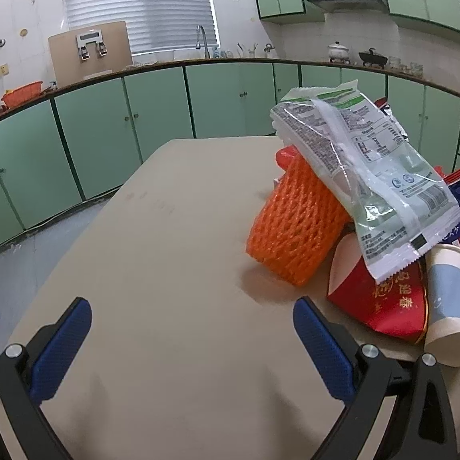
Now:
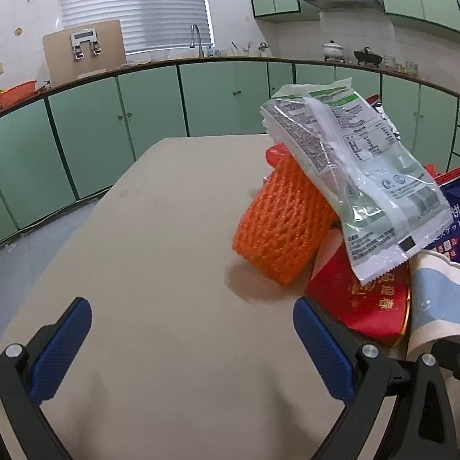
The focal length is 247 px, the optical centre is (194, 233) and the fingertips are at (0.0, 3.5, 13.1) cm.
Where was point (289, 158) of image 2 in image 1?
[300, 160]
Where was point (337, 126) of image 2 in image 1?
[346, 128]
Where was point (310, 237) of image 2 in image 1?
[323, 238]
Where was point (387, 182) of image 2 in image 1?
[396, 182]
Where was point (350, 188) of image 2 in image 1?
[361, 188]
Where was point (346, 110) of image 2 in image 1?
[354, 112]
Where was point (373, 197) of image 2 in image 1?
[384, 197]
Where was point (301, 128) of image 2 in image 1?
[312, 130]
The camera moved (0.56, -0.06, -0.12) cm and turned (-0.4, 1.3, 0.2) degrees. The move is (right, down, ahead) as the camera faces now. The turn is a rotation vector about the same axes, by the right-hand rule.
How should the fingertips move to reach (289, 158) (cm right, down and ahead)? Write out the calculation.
In image 1: (300, 160)
Lens distortion: too large to triangulate
Estimated depth ≈ 18.8 cm
Right of the camera ≈ 8.0 cm
Down from the camera ≈ -6.2 cm
From the fingertips = (right, down, depth) - fingertips = (8.0, -6.2, 18.8) - (0.0, 3.5, 13.1) = (8.0, -9.7, 5.7) cm
Is that point where the fingertips would close? no
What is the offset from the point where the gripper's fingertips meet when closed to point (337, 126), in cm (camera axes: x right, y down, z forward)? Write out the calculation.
In image 1: (346, 128)
Lens distortion: too large to triangulate
Estimated depth ≈ 17.9 cm
Right of the camera ≈ 12.9 cm
Down from the camera ≈ -9.5 cm
From the fingertips = (right, down, depth) - fingertips = (12.9, -9.5, 17.9) - (0.0, 3.5, 13.1) = (12.9, -13.0, 4.8) cm
Is that point where the fingertips would close? no
